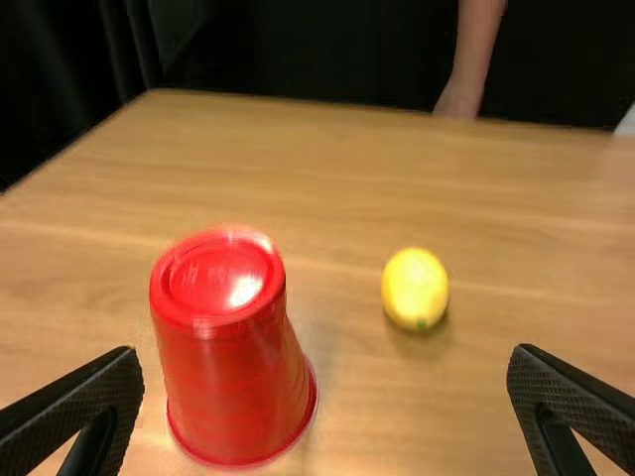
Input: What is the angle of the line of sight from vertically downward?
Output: ~49°
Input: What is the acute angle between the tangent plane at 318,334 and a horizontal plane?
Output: ~0°
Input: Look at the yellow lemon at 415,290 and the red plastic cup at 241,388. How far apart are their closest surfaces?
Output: ~6.4cm
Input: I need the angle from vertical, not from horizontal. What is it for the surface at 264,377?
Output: ~7°
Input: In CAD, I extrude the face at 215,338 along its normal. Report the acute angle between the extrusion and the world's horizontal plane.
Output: ~11°
